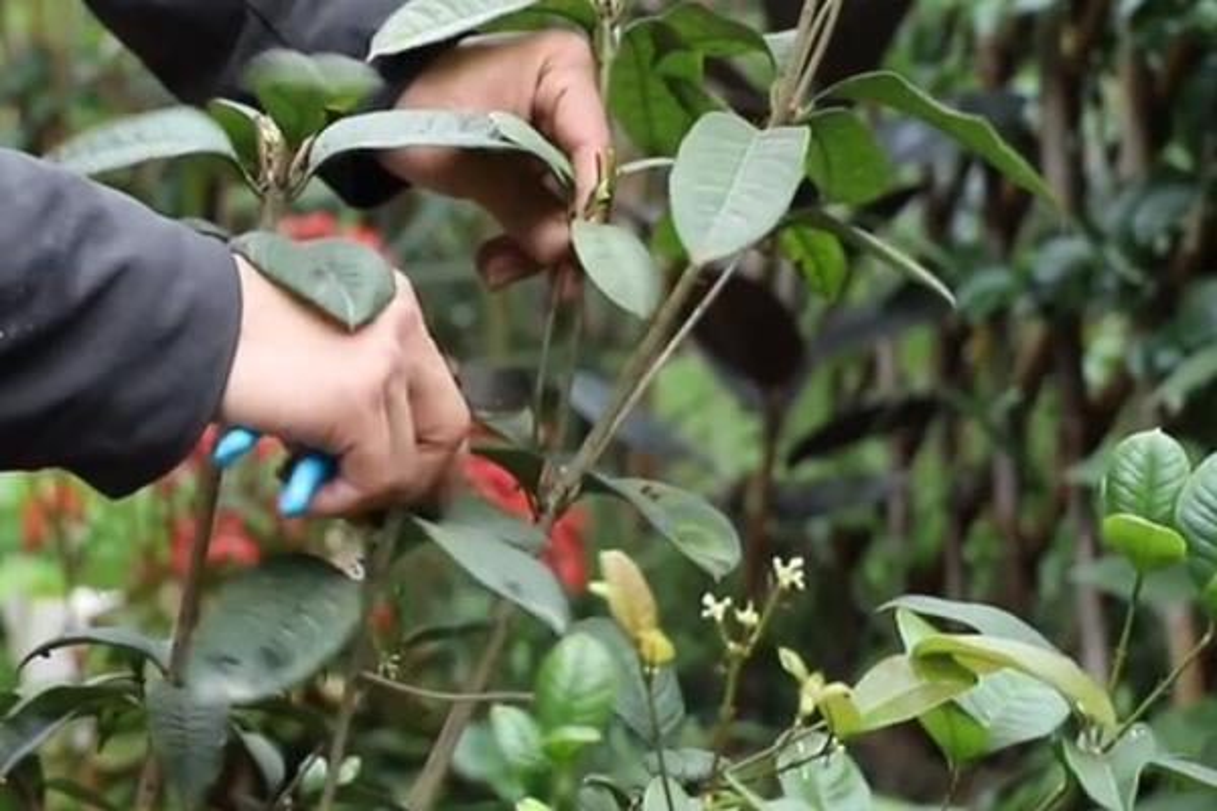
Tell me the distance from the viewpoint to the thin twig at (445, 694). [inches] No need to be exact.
The camera is 69 inches from the thin twig at (445, 694).
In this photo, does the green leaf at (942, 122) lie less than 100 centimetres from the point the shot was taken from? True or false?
false
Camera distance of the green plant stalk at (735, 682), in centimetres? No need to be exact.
About 158 centimetres.
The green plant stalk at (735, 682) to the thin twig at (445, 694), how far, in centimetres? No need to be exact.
Straight line: 21 centimetres.
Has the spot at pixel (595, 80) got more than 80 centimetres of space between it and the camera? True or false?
true
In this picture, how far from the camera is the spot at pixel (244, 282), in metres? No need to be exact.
Approximately 1.59 metres.
